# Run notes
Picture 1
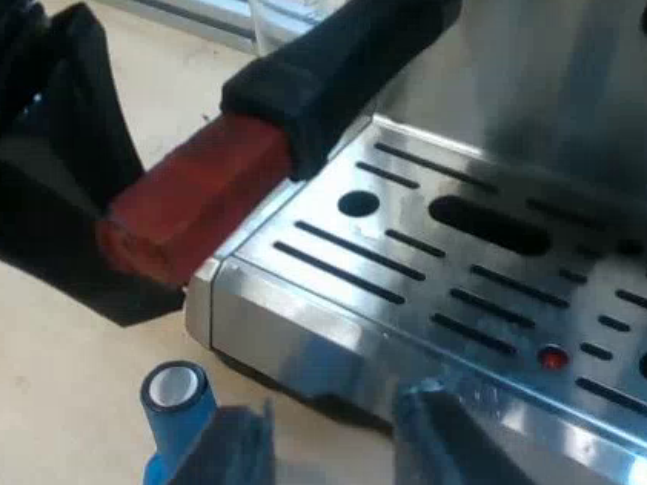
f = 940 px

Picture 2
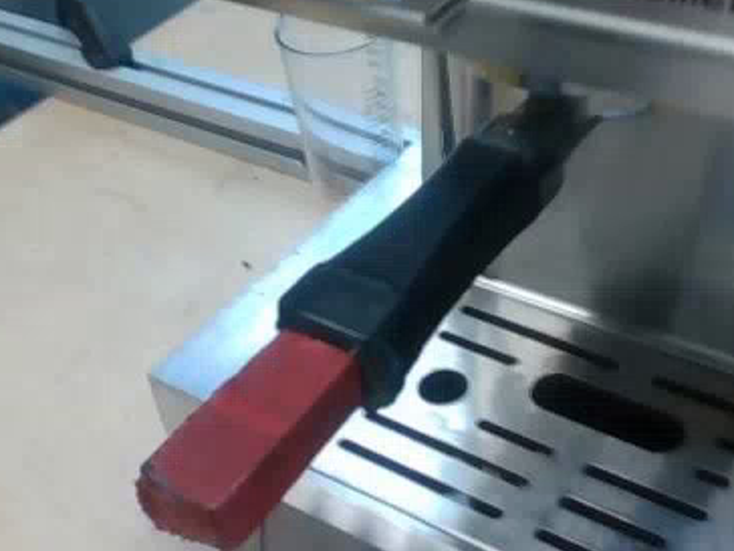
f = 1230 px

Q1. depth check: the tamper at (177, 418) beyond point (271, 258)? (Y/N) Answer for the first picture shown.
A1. N

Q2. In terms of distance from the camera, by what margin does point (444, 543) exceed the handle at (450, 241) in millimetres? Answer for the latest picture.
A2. Looks like 110 mm.

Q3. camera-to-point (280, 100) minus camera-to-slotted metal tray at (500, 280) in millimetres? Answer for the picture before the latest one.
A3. Approximately -144 mm.

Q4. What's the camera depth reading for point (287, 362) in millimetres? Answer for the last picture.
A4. Roughly 253 mm.

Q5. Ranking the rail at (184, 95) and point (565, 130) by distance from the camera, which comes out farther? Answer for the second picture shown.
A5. I'd go with the rail at (184, 95).

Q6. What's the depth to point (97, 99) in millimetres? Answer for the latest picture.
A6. 728 mm from the camera.

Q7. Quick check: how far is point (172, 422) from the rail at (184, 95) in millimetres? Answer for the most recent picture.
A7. Close to 250 mm.

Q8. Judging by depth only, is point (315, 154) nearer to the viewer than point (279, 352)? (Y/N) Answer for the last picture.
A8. N

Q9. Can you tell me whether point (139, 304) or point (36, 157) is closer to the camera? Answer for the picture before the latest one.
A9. The closer one is point (36, 157).

